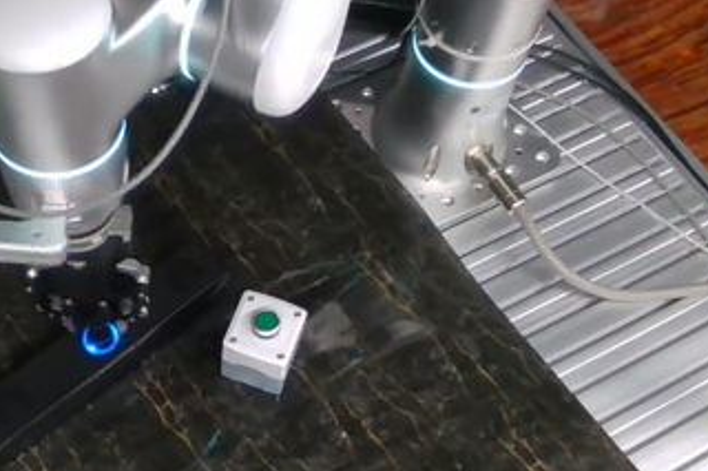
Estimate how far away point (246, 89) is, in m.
0.699
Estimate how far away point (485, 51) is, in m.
1.038
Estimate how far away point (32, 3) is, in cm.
60.1
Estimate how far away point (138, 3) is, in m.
0.658
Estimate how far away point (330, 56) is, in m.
0.719
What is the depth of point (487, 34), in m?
1.016
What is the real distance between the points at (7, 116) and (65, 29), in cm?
8.9
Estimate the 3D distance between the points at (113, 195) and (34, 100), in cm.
14.2
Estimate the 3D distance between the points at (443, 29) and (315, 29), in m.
0.416
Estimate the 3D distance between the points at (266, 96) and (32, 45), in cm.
16.8
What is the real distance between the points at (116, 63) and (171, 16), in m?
0.050
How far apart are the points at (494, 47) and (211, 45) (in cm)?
45.6
